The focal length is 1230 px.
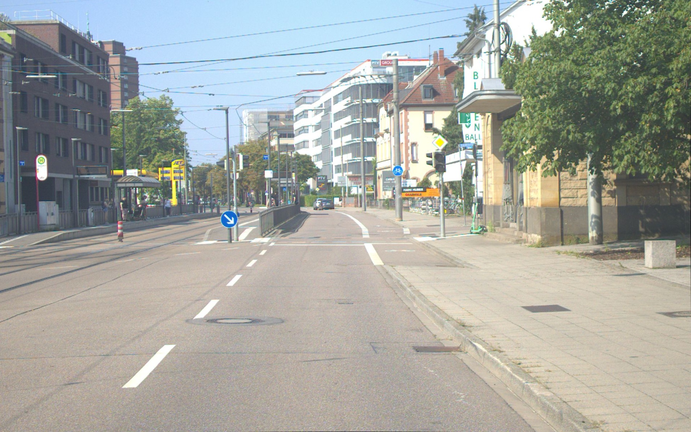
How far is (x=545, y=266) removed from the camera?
2541 centimetres

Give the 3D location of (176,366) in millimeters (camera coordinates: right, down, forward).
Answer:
(-1556, 1441, 11548)

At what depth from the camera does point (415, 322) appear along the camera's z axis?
52.2 ft

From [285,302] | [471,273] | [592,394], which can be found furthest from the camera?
[471,273]

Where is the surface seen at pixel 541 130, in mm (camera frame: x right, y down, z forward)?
(4314, -1758, 26799)

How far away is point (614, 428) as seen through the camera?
7.81 meters

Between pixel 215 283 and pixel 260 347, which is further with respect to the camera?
pixel 215 283

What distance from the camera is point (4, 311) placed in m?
18.3

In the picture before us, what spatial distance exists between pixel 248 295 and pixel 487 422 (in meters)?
11.7

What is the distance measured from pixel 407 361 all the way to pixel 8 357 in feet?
13.3

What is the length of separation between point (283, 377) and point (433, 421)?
2458 millimetres

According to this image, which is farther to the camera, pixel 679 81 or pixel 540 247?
pixel 540 247

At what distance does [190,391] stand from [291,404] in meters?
1.07

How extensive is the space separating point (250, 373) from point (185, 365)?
0.75 metres

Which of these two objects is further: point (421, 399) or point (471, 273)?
point (471, 273)

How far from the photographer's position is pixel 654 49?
2434 centimetres

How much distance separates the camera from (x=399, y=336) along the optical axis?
14332mm

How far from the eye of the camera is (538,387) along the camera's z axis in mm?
9592

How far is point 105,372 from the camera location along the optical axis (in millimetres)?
11377

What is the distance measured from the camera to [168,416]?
29.1ft

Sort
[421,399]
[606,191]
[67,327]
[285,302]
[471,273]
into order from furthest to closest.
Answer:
[606,191] → [471,273] → [285,302] → [67,327] → [421,399]

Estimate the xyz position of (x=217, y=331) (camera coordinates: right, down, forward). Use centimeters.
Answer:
(-149, 142, 1470)

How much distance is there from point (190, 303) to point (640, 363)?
9.41 metres
